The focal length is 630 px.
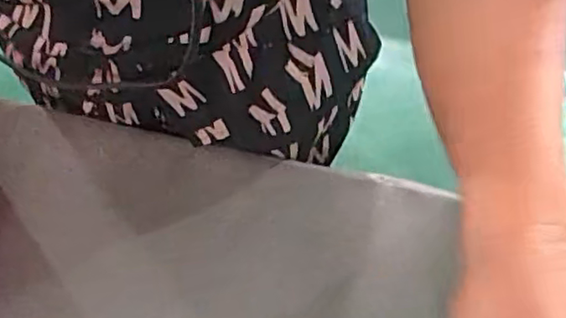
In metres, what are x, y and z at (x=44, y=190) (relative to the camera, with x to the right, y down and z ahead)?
(-0.210, 0.027, 0.536)

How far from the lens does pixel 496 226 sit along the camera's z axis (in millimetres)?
295

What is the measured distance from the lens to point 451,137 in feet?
1.10

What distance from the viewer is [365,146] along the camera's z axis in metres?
0.97

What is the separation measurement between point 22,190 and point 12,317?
4.46 inches

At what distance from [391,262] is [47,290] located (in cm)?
27.8

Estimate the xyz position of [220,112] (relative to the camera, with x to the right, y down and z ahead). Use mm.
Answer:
(-51, -37, 502)

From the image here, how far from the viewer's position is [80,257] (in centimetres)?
51.2

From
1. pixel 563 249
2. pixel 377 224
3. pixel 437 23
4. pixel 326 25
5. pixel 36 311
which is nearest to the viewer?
pixel 563 249

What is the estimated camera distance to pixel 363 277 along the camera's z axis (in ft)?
1.68

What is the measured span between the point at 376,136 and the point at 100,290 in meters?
0.57

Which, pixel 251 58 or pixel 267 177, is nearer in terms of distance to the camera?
pixel 251 58

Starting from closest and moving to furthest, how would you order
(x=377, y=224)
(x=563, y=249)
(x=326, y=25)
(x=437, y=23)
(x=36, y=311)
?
(x=563, y=249) → (x=437, y=23) → (x=326, y=25) → (x=36, y=311) → (x=377, y=224)

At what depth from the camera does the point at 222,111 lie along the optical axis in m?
0.50

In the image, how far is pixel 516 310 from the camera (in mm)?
272

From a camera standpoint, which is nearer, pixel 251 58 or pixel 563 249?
pixel 563 249

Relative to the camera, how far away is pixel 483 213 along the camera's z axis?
30.1cm

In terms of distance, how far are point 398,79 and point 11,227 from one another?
62.5cm

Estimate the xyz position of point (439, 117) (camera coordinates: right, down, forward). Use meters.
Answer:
(0.084, -0.023, 0.349)

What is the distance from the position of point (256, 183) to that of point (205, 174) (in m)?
0.05

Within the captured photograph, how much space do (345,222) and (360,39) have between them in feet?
0.50

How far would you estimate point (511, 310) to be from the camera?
273 millimetres

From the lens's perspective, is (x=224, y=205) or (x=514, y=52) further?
(x=224, y=205)
